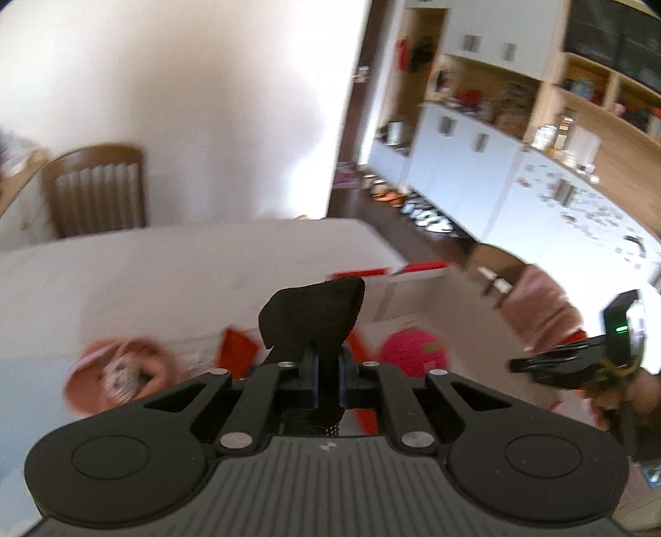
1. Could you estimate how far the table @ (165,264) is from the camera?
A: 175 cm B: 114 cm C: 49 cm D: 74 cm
C
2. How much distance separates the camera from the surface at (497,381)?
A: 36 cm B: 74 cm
A
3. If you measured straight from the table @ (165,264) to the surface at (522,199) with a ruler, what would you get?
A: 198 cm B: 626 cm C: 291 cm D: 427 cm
A
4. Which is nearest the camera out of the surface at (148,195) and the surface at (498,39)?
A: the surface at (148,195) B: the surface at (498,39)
A
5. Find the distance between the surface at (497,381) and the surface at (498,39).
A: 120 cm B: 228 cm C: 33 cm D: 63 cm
B
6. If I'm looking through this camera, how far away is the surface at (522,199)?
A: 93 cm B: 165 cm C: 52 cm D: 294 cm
B
